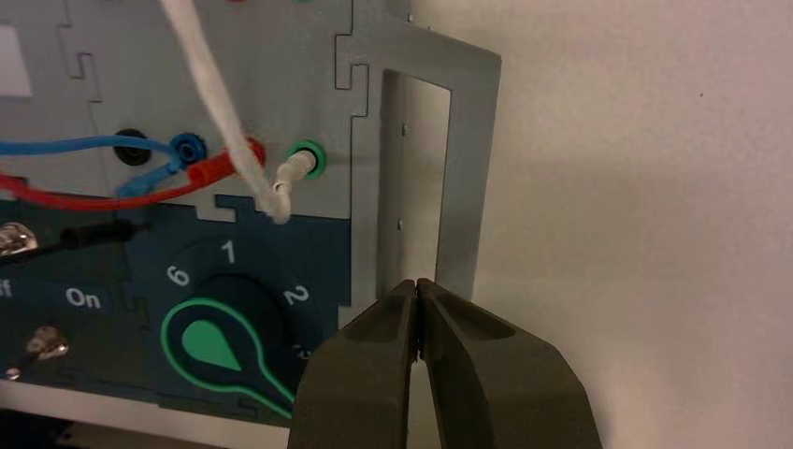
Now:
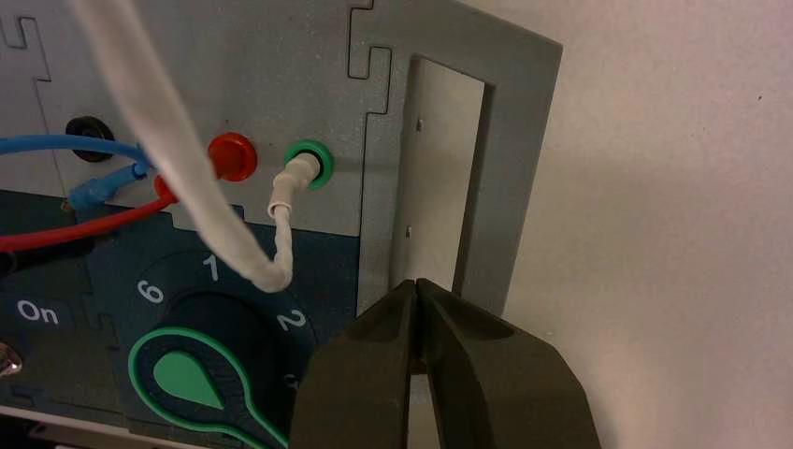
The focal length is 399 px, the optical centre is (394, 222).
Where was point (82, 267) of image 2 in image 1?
[121, 257]
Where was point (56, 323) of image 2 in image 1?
[98, 307]
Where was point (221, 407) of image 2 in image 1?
[238, 368]
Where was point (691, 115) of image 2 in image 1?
[644, 112]
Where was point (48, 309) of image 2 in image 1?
[92, 295]
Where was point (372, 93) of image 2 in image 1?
[355, 100]
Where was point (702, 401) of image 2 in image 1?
[682, 378]
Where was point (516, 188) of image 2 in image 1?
[475, 172]
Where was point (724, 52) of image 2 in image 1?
[666, 57]
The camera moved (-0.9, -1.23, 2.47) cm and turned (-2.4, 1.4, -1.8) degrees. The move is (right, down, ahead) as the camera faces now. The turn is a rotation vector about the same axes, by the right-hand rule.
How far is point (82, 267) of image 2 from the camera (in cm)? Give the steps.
Same point in image 1: (121, 257)
Lens distortion: small
With the camera's turn undone = (121, 257) rotated by (2.4, -1.4, 1.8) degrees = (106, 232)
Disparity in y = 232 − 267 = -35 px
Pixels from centre = 232 − 222 = 10 px
Depth = (focal length × move down − pixels from centre × move ahead) ÷ disparity = (399 × (-1.23) − 10 × 2.47) ÷ (-35) = (-490.77 − 24.7) ÷ (-35) = -515.47 ÷ (-35) = 14.7 cm
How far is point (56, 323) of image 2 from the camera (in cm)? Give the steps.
Same point in image 1: (98, 307)
Lens distortion: small
With the camera's turn undone = (98, 307) rotated by (2.4, -1.4, 1.8) degrees = (83, 282)
Disparity in y = 282 − 323 = -41 px
Pixels from centre = 282 − 222 = 60 px
Depth = (focal length × move down − pixels from centre × move ahead) ÷ disparity = (399 × (-1.23) − 60 × 2.47) ÷ (-41) = (-490.77 − 148.2) ÷ (-41) = -638.97 ÷ (-41) = 15.6 cm
